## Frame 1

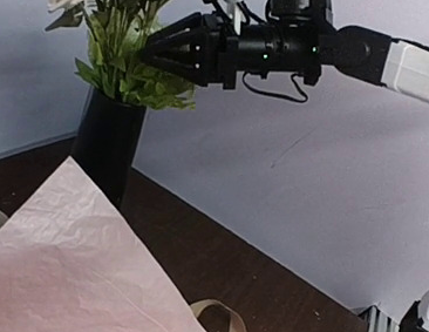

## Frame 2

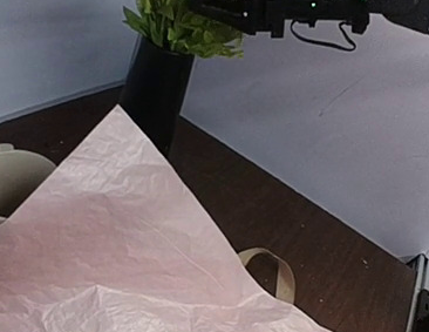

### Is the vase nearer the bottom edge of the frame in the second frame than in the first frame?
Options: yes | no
no

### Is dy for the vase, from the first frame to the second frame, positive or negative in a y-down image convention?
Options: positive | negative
negative

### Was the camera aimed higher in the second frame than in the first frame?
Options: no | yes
no

